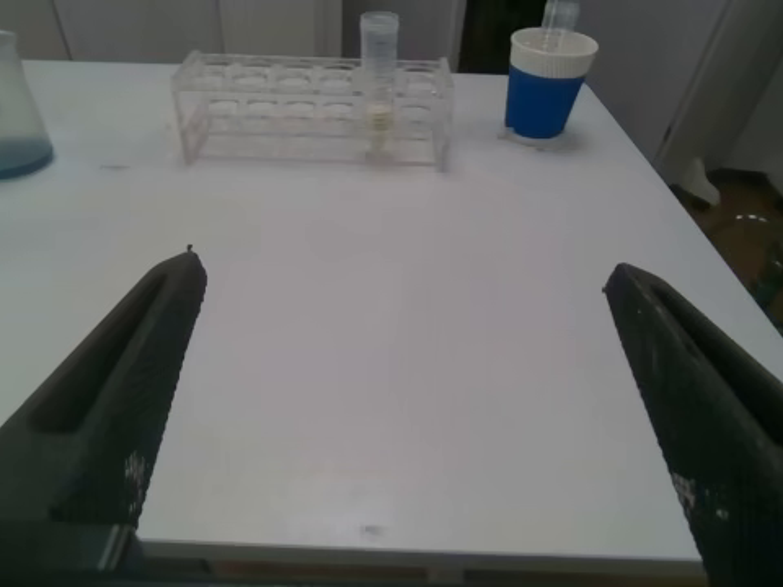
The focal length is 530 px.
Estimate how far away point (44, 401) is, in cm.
7.8
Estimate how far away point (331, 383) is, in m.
0.299
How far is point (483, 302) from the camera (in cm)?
35.0
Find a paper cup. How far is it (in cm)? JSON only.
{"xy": [548, 74], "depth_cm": 47.1}
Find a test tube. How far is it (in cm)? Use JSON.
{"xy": [382, 80], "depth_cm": 44.7}
